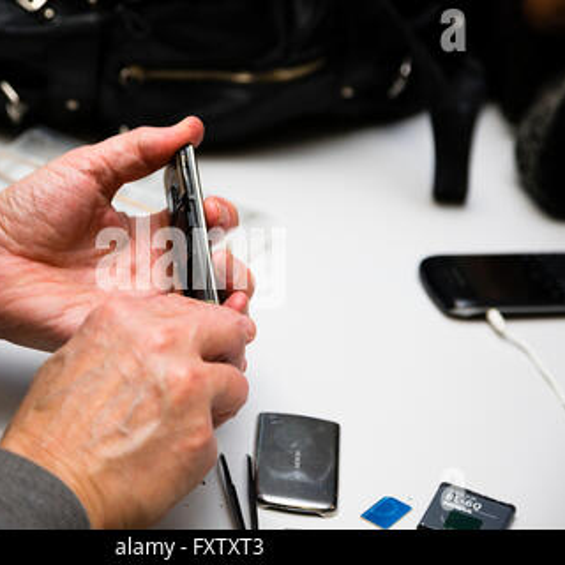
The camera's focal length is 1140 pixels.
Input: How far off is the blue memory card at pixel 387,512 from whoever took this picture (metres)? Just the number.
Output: 0.590
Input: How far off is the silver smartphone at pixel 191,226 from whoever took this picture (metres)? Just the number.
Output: 0.595
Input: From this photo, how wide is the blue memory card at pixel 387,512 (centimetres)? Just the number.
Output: 1.5
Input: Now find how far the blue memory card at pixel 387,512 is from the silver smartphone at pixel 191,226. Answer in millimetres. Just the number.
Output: 180
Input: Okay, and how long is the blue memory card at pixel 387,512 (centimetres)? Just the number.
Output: 2.4
